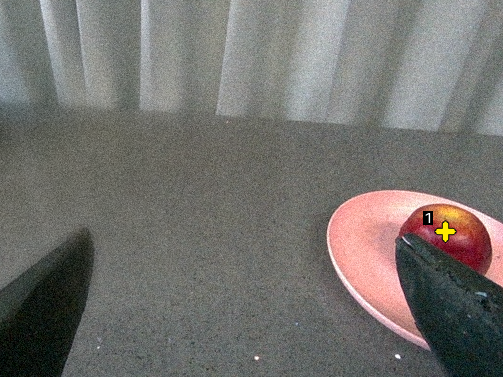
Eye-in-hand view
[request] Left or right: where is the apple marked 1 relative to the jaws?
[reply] Right.
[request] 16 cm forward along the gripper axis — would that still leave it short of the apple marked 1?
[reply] Yep.
